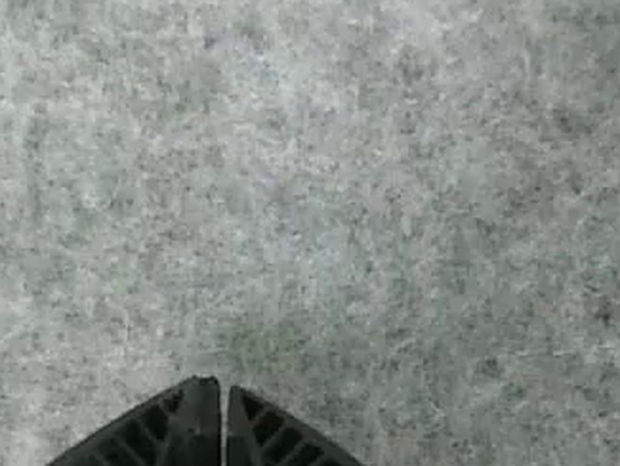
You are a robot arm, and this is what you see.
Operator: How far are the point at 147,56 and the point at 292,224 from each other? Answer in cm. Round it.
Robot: About 4 centimetres
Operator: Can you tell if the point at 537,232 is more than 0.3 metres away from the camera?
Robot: No
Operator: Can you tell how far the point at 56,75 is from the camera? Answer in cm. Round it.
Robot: About 14 centimetres
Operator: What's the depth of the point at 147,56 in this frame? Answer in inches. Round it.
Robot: About 6 inches
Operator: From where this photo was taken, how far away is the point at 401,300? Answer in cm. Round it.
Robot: About 14 centimetres
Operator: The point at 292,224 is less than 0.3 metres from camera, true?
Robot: Yes
